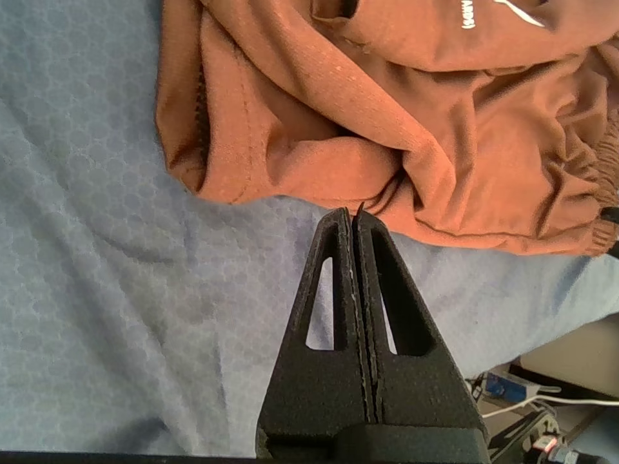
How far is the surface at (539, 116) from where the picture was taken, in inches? 13 inches
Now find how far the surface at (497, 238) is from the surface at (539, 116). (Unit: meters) 0.10 meters
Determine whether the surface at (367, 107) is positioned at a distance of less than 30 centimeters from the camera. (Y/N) Y
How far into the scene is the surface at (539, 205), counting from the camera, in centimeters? 37 centimeters
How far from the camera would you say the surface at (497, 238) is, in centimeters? 34 centimeters
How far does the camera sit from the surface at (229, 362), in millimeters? 209 millimeters
